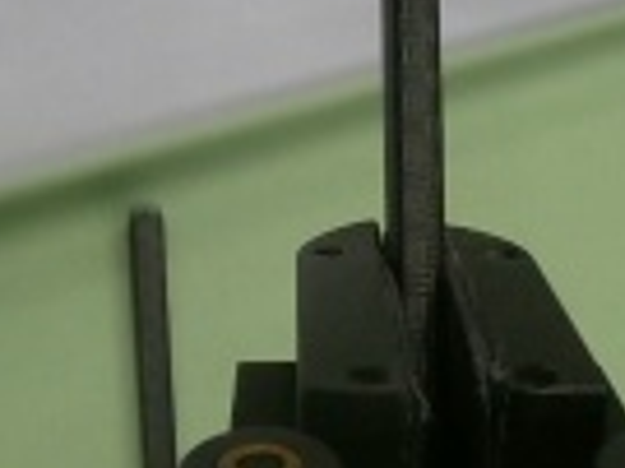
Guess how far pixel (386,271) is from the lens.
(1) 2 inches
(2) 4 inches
(2)
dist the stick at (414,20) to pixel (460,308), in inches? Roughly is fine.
1 inch
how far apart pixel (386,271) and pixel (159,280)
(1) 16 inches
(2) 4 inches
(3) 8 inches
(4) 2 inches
(2)
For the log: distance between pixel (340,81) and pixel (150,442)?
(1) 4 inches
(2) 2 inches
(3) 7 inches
(1)
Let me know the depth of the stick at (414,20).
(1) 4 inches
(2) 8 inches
(1)
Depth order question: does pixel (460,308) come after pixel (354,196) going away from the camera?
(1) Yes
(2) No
(2)
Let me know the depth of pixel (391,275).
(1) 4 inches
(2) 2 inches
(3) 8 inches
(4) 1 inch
(1)
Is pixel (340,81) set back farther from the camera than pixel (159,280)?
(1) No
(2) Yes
(2)
